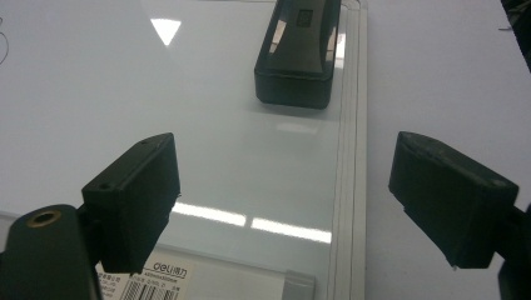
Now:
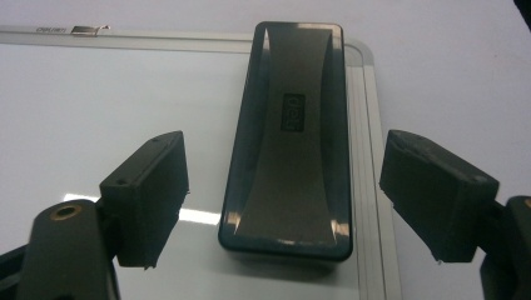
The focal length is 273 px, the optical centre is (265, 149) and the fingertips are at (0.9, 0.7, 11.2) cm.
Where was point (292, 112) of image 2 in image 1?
[303, 18]
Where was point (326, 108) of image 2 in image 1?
[325, 20]
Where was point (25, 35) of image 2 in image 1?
out of view
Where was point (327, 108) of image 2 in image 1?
[326, 22]
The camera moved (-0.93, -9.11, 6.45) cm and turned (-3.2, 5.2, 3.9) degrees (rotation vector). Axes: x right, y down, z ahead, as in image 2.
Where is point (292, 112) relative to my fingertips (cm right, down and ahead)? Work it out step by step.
In image 1: (303, 18)
Lens distortion: small
Without the rotation = (303, 18) rotated by (3.2, -5.2, -3.9) degrees = (269, -2)
Disparity in y = -2 - 112 = -114 px
Pixels from centre = -2 - 149 = -151 px
Depth = (focal length × move down - pixels from centre × move ahead) / disparity = (273 × (-9.11) - (-151) × 6.45) / (-114) = (-2487.03 - (-973.95)) / (-114) = -1513.08 / (-114) = 13.3 cm
Right of the camera = (x - centre x) × depth / focal length = (292 - 265) × 13.3 / 273 = 1.3 cm
Down from the camera = (y - centre y) × depth / focal length = (112 - 149) × 13.3 / 273 = -1.8 cm
From the fingertips = (right, down, depth) - fingertips = (1.3, -1.8, 13.3) - (0.9, 0.7, 11.2) = (0.4, -2.5, 2.1) cm
Between the fingers? no
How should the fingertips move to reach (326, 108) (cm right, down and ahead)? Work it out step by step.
In image 1: (325, 20)
Lens distortion: small
Without the rotation = (325, 20) rotated by (3.2, -5.2, -3.9) degrees = (291, 0)
Disparity in y = 0 - 108 = -108 px
Pixels from centre = 0 - 149 = -149 px
Depth = (focal length × move down - pixels from centre × move ahead) / disparity = (273 × (-9.11) - (-149) × 6.45) / (-108) = (-2487.03 - (-961.05)) / (-108) = -1525.98 / (-108) = 14.1 cm
Right of the camera = (x - centre x) × depth / focal length = (326 - 265) × 14.1 / 273 = 3.2 cm
Down from the camera = (y - centre y) × depth / focal length = (108 - 149) × 14.1 / 273 = -2.1 cm
From the fingertips = (right, down, depth) - fingertips = (3.2, -2.1, 14.1) - (0.9, 0.7, 11.2) = (2.3, -2.8, 2.9) cm
Between the fingers? no
